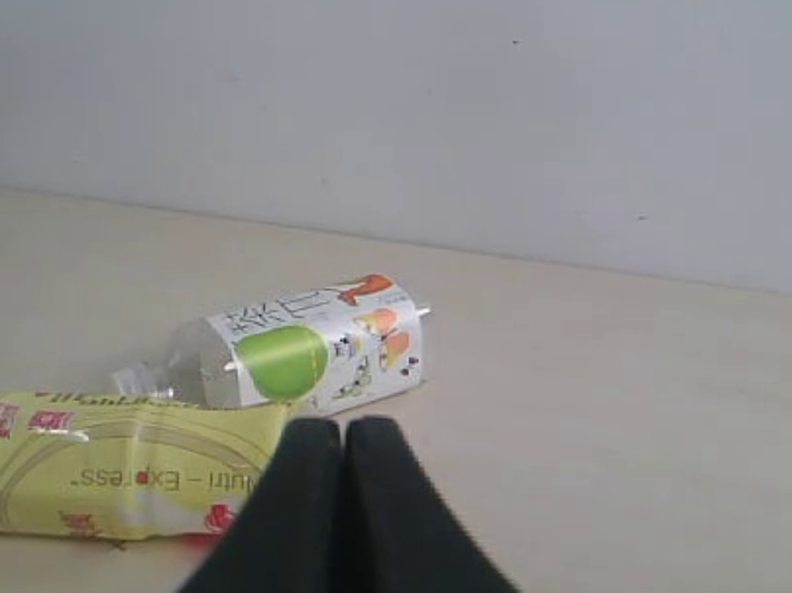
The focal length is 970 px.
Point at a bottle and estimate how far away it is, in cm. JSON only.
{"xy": [32, 462], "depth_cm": 43.5}
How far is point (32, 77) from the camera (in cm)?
88.1
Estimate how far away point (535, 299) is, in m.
0.674
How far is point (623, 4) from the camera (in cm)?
63.9
